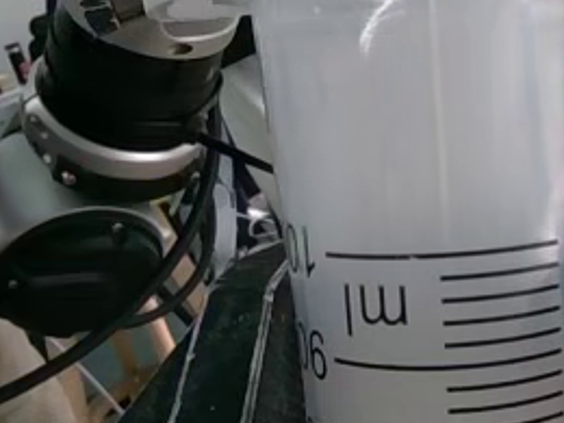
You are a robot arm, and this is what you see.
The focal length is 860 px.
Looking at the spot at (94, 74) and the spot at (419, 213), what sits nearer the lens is the spot at (419, 213).
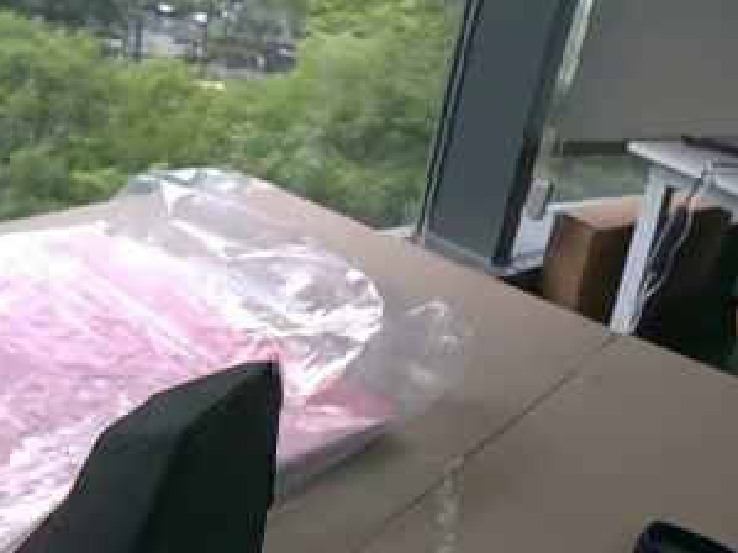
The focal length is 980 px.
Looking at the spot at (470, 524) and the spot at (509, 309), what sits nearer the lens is the spot at (470, 524).
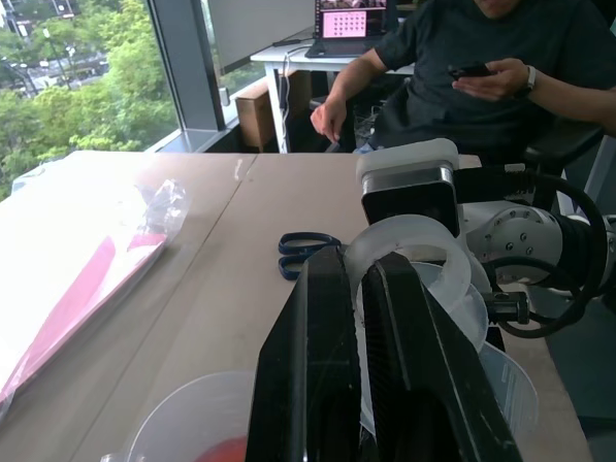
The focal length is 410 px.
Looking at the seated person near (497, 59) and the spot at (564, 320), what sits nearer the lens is the spot at (564, 320).
